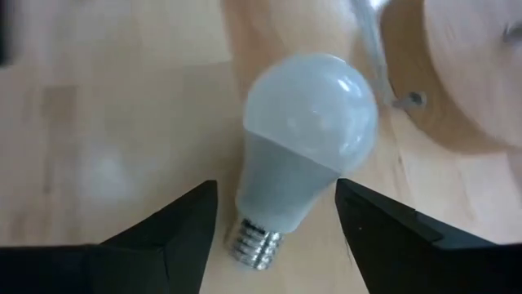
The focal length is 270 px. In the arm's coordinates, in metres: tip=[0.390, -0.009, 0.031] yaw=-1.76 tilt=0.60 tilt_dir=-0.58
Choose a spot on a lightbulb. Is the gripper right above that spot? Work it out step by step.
Lightbulb: at (306, 135)
Going straight down, the gripper lands at: (281, 189)
Offset right in the image ~ 0.006 m
Offset up in the image ~ 0.022 m
Image right, in the arm's axes = (cos(yaw), sin(yaw)) = (cos(-1.76), sin(-1.76)) = (-0.188, -0.982)
Image up, in the arm's axes = (-sin(yaw), cos(yaw)) = (0.982, -0.188)
Move = offset right * image right + offset up * image up = 0.006 * (-0.188, -0.982) + 0.022 * (0.982, -0.188) = (0.020, -0.010) m
Goal = tip + move = (0.390, -0.009) + (0.020, -0.010) = (0.410, -0.019) m
Length of the move = sqrt(0.020**2 + (-0.010)**2) = 0.022 m
Lined up (within 0.02 m)? 0.022 >= 0.02, so no
